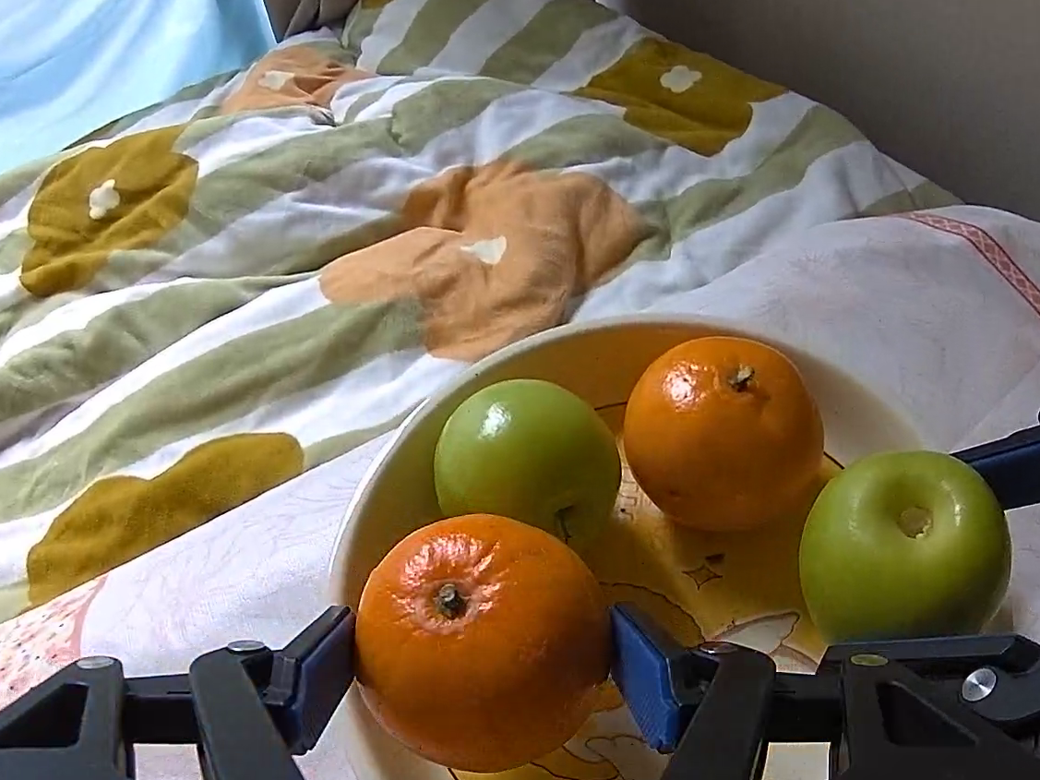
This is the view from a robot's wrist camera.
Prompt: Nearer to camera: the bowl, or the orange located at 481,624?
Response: orange

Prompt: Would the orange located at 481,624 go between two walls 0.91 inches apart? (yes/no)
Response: no

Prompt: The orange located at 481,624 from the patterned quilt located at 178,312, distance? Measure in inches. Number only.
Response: 22.4

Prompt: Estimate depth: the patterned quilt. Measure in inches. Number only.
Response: 23.2

